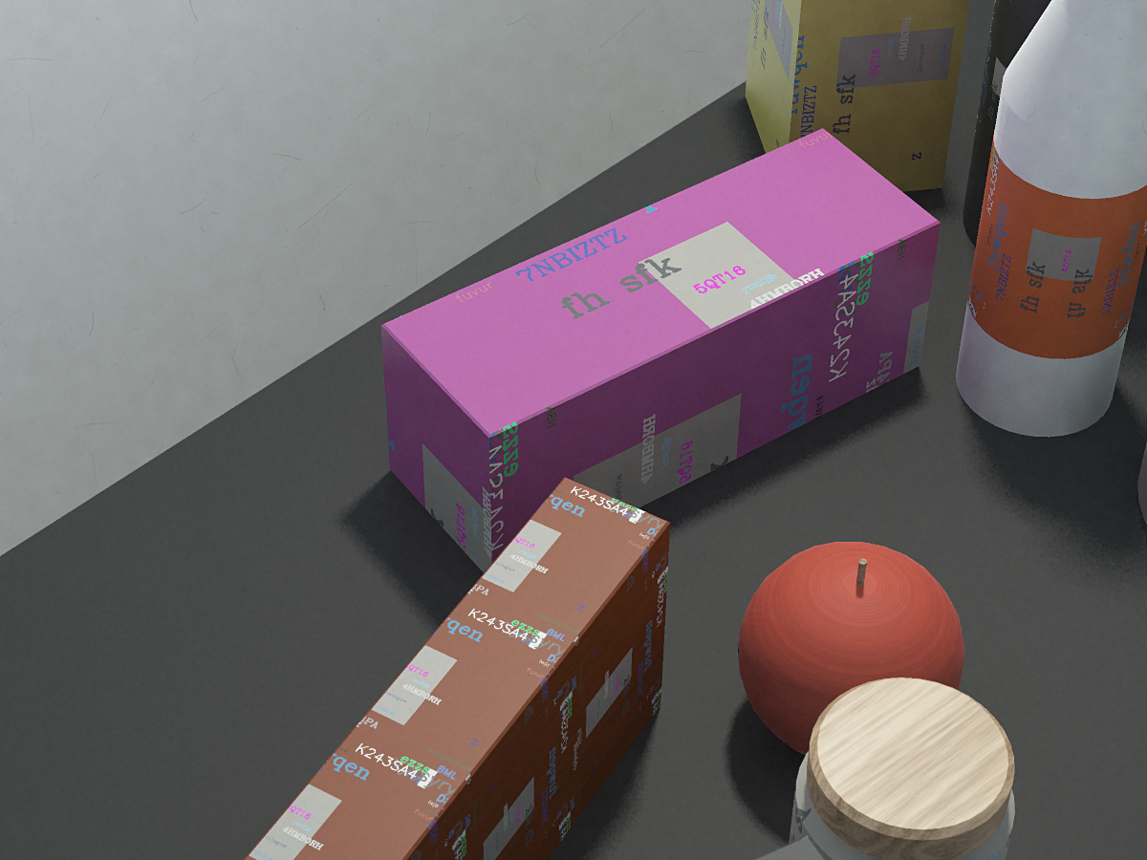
Estimate how far the spot at pixel (548, 287) lies from the box seen at (660, 342) in the physical scene.
Answer: 0.048 metres
Which is closer to the camera if you compare the spot at pixel (466, 276) and the box seen at (660, 342)?
Answer: The box seen at (660, 342)
How far does the spot at pixel (590, 211) lie from the point of view of this shot?
Answer: 1.026 metres
is the spot at pixel (548, 287) closer than 2 metres to the camera
Answer yes or no.
Answer: Yes
Figure out whether the spot at pixel (465, 75) or the spot at pixel (358, 728) is nearer the camera.
Answer: The spot at pixel (358, 728)
How far away from the viewer does the spot at pixel (423, 568) sit?
Answer: 0.883 metres
Distance of the spot at pixel (358, 728) relative to the spot at pixel (590, 211)?
Answer: 0.364 metres
Estimate how far from the lens the spot at pixel (702, 463) is.
Answer: 0.911 metres
